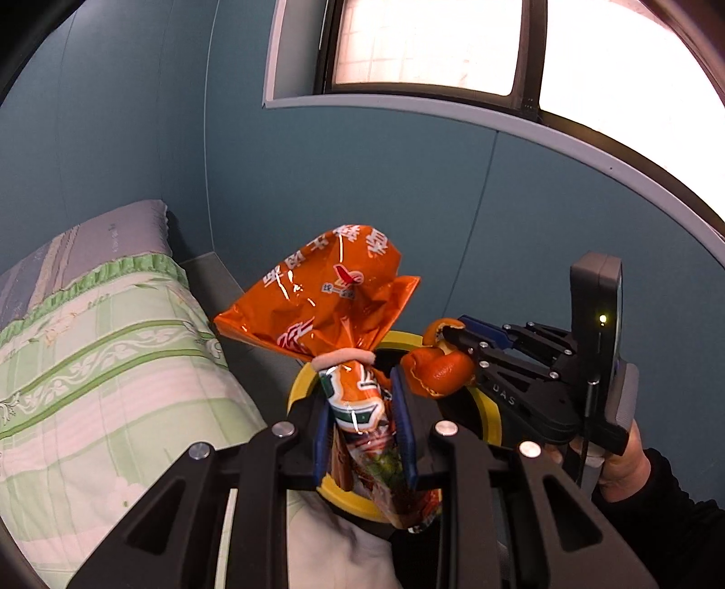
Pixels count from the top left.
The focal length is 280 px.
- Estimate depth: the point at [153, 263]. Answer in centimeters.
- 59.8 cm
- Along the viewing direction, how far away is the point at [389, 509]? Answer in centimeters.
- 9.1 cm
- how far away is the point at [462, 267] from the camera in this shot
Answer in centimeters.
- 38.9 cm
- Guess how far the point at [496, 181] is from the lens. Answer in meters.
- 0.299 m
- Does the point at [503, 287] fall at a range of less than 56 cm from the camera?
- yep
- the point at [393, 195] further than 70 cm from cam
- nope
